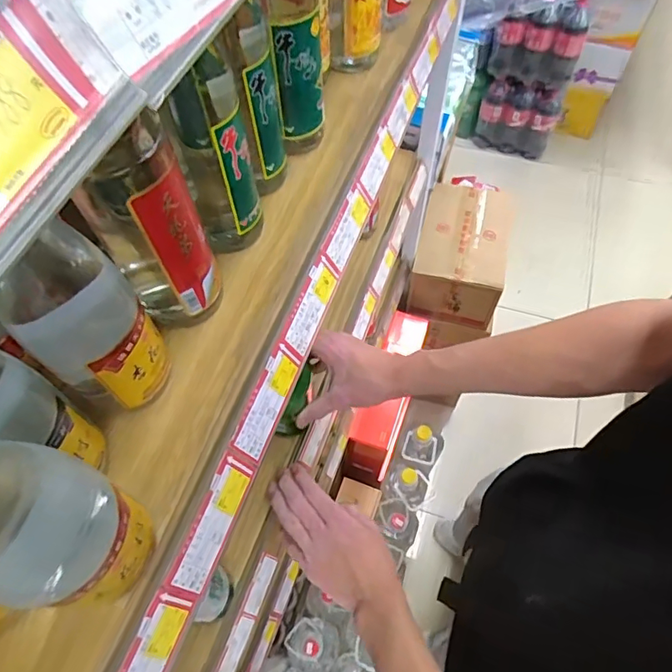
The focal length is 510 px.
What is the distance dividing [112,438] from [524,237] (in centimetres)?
194.8

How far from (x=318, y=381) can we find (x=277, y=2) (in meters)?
0.398

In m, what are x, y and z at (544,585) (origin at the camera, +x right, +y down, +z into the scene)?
(0.171, 0.206, 0.421)

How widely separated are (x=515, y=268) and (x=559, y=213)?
337 mm

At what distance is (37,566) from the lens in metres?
0.233

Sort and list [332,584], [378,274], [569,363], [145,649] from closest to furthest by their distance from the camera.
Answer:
[145,649]
[569,363]
[332,584]
[378,274]

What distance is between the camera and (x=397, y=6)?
60.1 cm

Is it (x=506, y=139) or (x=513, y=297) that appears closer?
(x=513, y=297)

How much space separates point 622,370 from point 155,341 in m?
0.400

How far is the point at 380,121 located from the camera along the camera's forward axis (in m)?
0.550

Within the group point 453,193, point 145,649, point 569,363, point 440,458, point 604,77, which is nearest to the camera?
point 145,649

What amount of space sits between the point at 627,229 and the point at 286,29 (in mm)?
2067

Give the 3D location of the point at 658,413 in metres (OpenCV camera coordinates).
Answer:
(0.254, 0.061, 0.403)

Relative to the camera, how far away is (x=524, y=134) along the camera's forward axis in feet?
7.142

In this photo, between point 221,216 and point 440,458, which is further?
point 440,458

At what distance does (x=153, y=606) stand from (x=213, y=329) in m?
0.201

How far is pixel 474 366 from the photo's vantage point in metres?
0.528

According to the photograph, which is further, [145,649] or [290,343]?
[290,343]

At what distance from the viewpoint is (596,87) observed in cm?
217.3

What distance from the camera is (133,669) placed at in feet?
1.032

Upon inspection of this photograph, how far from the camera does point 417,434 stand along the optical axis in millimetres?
1462

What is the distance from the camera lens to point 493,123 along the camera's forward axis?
7.223 feet

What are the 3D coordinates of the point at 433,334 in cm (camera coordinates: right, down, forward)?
(24.9, -0.3, 130.8)
